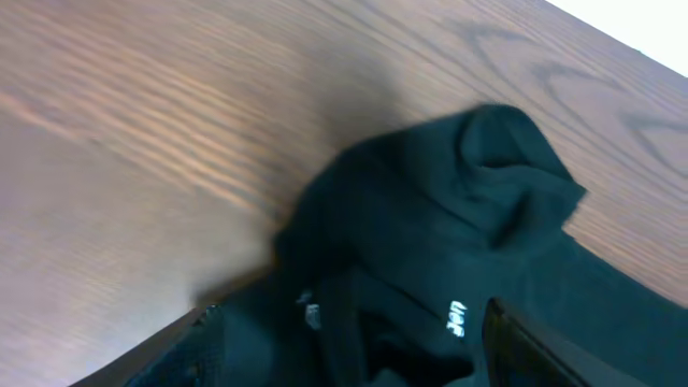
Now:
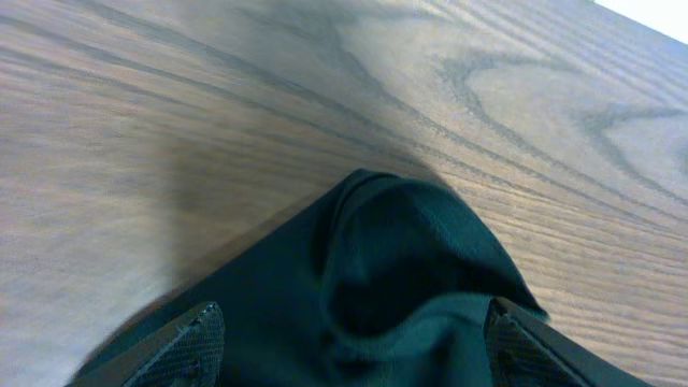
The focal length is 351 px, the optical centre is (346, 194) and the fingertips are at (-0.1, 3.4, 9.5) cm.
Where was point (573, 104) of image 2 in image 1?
[620, 108]
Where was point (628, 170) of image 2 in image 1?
[659, 159]
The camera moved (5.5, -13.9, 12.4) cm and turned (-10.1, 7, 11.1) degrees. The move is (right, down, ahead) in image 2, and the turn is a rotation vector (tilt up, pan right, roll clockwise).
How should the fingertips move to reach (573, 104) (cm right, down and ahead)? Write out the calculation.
Match in image 1: (620, 108)
Lens distortion: small
Without the rotation = (620, 108) rotated by (10.1, -7, -11.1) degrees = (547, 1)
Disparity in y = 1 - 104 = -103 px
Pixels from centre = 1 - 194 = -193 px
Depth = (focal length * move down - pixels from centre * move ahead) / disparity = (351 * (-13.9) - (-193) * 12.4) / (-103) = (-4878.9 - (-2393.2)) / (-103) = -2485.7 / (-103) = 24.1 cm
Right of the camera: about 15.8 cm
Down from the camera: about -6.2 cm
From the fingertips = (right, down, depth) - fingertips = (15.8, -6.2, 24.1) - (-0.1, 3.4, 9.5) = (15.9, -9.6, 14.6) cm
If I closed now, would that point be between the fingertips? no
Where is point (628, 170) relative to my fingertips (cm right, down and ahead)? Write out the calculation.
Match in image 1: (659, 159)
Lens distortion: small
Without the rotation = (659, 159) rotated by (10.1, -7, -11.1) degrees = (584, 48)
Disparity in y = 48 - 170 = -122 px
Pixels from centre = 48 - 194 = -146 px
Depth = (focal length * move down - pixels from centre * move ahead) / disparity = (351 * (-13.9) - (-146) * 12.4) / (-122) = (-4878.9 - (-1810.4)) / (-122) = -3068.5 / (-122) = 25.2 cm
Right of the camera: about 20.5 cm
Down from the camera: about -1.7 cm
From the fingertips = (right, down, depth) - fingertips = (20.5, -1.7, 25.2) - (-0.1, 3.4, 9.5) = (20.6, -5.1, 15.7) cm
If I closed now, would that point be between the fingertips? no
